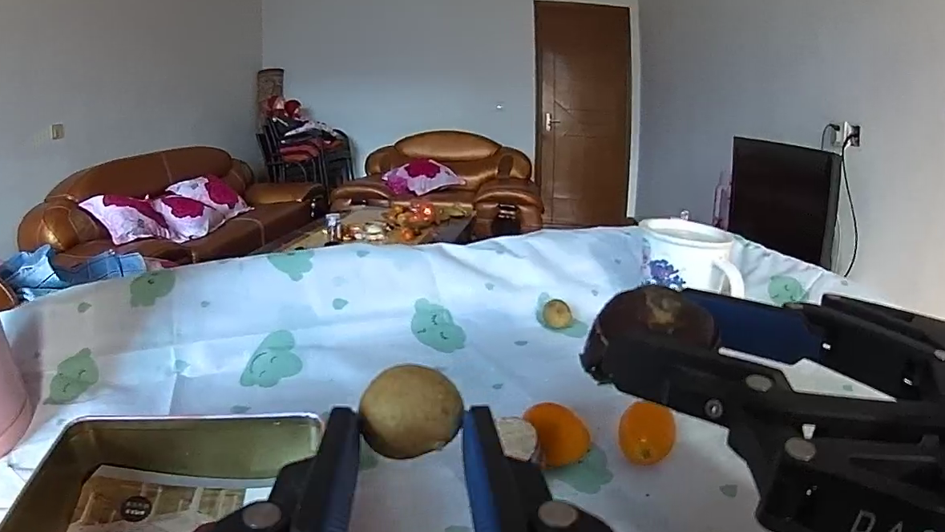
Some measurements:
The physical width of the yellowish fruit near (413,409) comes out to 2.6 cm.
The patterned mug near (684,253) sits 38.4 cm from the camera.
